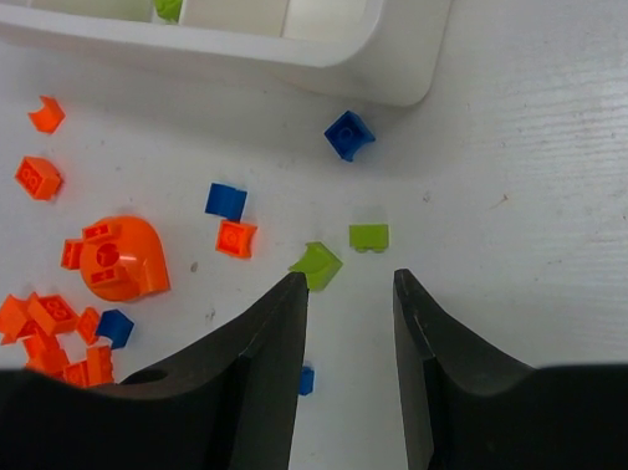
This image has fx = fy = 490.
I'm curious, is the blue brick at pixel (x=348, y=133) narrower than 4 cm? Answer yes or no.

yes

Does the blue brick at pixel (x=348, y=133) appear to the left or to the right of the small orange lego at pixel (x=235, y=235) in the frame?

right

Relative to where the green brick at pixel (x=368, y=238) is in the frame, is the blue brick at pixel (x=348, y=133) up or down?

up

